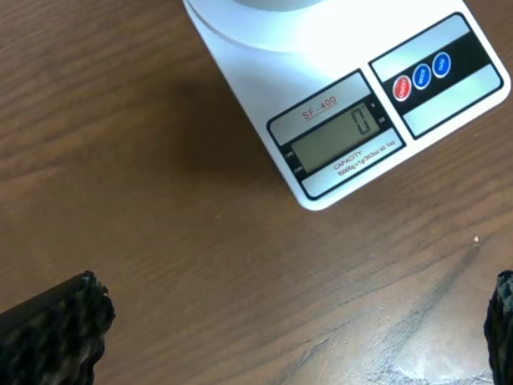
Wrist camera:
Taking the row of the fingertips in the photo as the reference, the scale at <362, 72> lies above it.
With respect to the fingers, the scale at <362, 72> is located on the right.
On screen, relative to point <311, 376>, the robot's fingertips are higher.
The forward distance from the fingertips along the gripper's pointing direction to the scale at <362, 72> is 17.4 cm.
